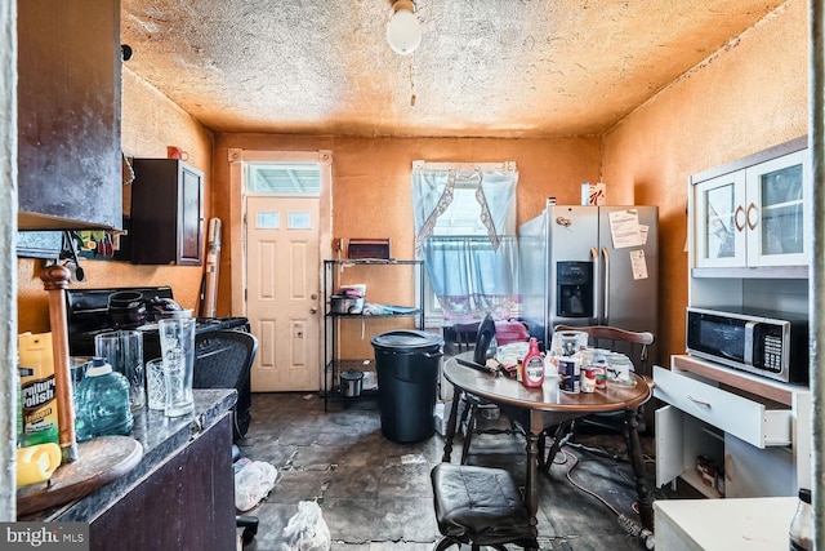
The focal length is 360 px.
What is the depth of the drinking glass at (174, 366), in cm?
100.1
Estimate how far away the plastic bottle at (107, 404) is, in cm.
81.0
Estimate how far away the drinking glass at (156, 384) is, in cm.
100.7
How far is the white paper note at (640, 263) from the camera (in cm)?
277.7
